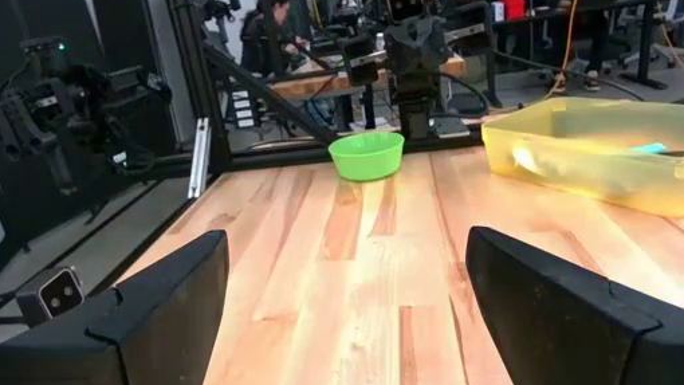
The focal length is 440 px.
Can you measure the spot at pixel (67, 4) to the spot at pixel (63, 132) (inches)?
About 122.1 in, straight-line.
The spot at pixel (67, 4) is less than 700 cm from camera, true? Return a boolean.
true
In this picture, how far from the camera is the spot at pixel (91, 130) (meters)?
Maybe 0.769 m.
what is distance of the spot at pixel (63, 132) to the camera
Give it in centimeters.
Close to 71.6 cm.
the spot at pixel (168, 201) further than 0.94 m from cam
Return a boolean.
false
